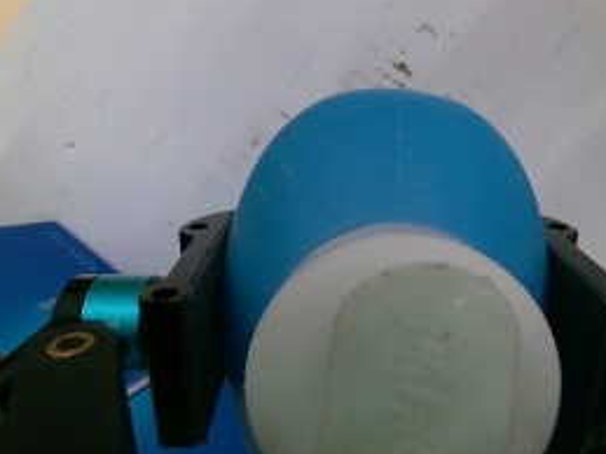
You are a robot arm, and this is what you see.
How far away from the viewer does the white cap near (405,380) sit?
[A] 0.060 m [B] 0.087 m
[A] 0.060 m
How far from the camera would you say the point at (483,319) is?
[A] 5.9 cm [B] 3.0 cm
[A] 5.9 cm
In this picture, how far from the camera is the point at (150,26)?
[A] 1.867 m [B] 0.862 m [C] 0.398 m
[C] 0.398 m
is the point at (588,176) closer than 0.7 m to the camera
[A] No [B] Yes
[B] Yes
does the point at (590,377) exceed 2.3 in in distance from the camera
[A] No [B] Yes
[B] Yes
